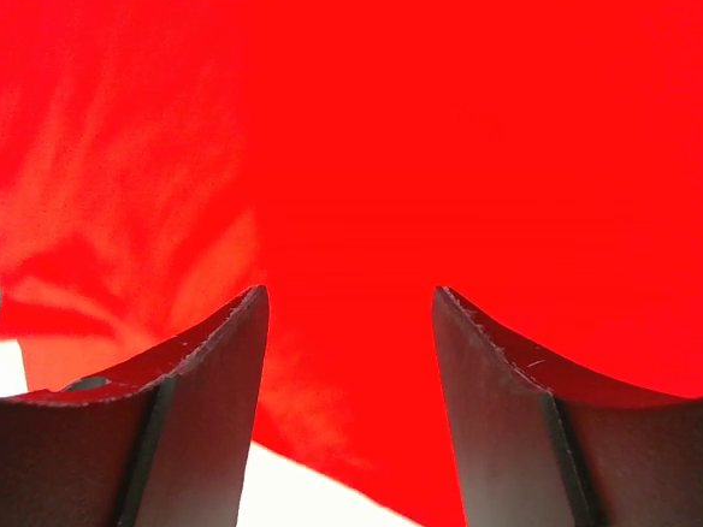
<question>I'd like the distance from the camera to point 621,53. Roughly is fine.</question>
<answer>19 cm</answer>
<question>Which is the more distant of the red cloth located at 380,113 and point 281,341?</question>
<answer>point 281,341</answer>
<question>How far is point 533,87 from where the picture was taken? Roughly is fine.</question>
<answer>20 cm</answer>
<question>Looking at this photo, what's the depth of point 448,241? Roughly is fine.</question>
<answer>23 cm</answer>
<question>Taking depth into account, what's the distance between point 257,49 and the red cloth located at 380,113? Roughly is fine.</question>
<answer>7 cm</answer>
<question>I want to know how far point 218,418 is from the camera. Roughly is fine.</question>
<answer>10 cm</answer>
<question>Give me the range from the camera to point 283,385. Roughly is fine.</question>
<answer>28 cm</answer>
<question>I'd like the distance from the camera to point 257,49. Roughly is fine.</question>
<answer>24 cm</answer>
